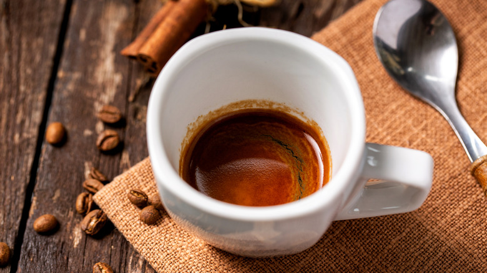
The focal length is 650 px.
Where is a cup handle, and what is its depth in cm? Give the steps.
Pixel: (390, 182)
Opposite edges: (335, 219), (429, 154)
Apparent size = √((429 - 335)² + (219 - 154)²) = 114 px
Physical size ≈ 3.3 cm
Distance from the camera = focal length × physical size / apparent size = 650 × 3.3 / 114 = 18.8 cm
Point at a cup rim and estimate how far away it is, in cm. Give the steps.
Pixel: (249, 212)
Opposite edges: (148, 114), (363, 144)
Apparent size = √((363 - 148)² + (144 - 114)²) = 217 px
Physical size ≈ 6.2 cm
Distance from the camera = focal length × physical size / apparent size = 650 × 6.2 / 217 = 18.6 cm
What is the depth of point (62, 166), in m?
0.27
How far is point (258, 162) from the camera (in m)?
0.23
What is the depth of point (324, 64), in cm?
19.8
